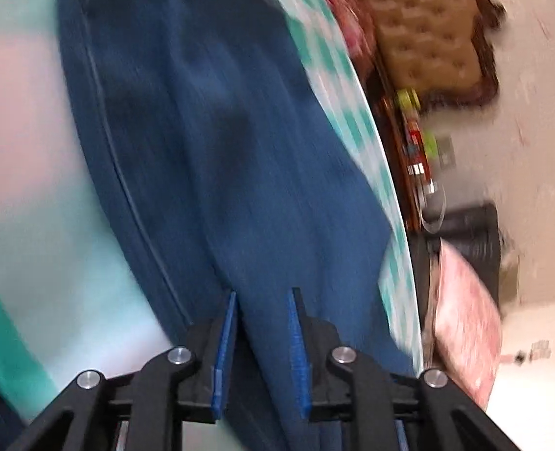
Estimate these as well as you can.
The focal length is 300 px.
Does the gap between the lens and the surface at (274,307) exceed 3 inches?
Yes.
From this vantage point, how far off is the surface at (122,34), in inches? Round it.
The depth is 4 inches.
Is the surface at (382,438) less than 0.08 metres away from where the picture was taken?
Yes.
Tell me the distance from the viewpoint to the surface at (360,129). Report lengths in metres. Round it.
It's about 0.40 metres away.
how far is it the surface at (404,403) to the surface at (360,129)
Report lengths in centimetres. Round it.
Somewhere around 40 centimetres.
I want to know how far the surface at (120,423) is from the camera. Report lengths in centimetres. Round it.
The surface at (120,423) sits about 6 centimetres away.
